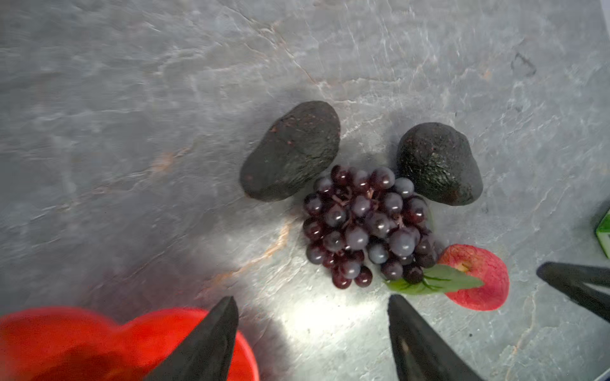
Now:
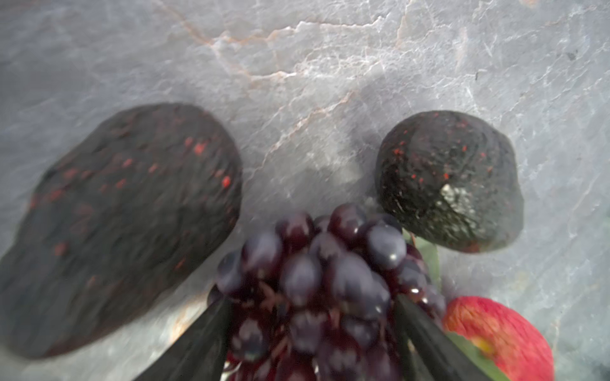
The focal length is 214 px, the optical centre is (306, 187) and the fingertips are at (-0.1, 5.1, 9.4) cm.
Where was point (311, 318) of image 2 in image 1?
[365, 198]
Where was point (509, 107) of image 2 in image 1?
[478, 134]
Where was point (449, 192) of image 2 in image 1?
[434, 156]
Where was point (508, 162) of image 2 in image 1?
[464, 145]
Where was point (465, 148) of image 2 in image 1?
[441, 136]
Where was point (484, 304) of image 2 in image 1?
[466, 245]
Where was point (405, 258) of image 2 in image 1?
[413, 195]
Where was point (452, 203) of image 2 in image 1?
[436, 161]
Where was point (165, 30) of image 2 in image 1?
[299, 77]
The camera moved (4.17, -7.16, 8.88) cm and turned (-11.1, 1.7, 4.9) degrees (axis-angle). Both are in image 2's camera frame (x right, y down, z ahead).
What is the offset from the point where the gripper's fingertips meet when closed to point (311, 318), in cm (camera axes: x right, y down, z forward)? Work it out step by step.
Same point in image 1: (365, 198)
Lens distortion: small
Corrected for the turn = (365, 198) rotated by (11.1, -1.7, -4.9) degrees = (358, 152)
Disparity in y = 152 − 318 = -166 px
Pixels from centre = 152 − 187 = -35 px
Depth = (focal length × move down − pixels from centre × move ahead) / disparity = (214 × (-7.16) − (-35) × 8.88) / (-166) = (-1532.24 − (-310.8)) / (-166) = -1221.44 / (-166) = 7.4 cm
Right of the camera ≈ 0.2 cm
Down from the camera ≈ 4.2 cm
Offset = (right, down, depth) − fingertips = (0.2, 4.2, 7.4) − (-0.1, 5.1, 9.4) = (0.3, -0.9, -2.0) cm
Between the fingers? maybe
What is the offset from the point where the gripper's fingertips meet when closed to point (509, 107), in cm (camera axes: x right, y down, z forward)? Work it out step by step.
Same point in image 1: (478, 134)
Lens distortion: small
Corrected for the turn = (478, 134) rotated by (11.1, -1.7, -4.9) degrees = (473, 74)
Disparity in x = 473 − 509 = -36 px
Pixels from centre = 473 − 306 = 167 px
Depth = (focal length × move right − pixels from centre × move ahead) / disparity = (214 × 4.17 − 167 × 8.88) / (-36) = (892.38 − 1482.96) / (-36) = -590.58 / (-36) = 16.4 cm
Right of the camera ≈ 15.6 cm
Down from the camera ≈ -5.8 cm
Offset = (right, down, depth) − fingertips = (15.6, -5.8, 16.4) − (-0.1, 5.1, 9.4) = (15.7, -10.9, 7.0) cm
Between the fingers? no
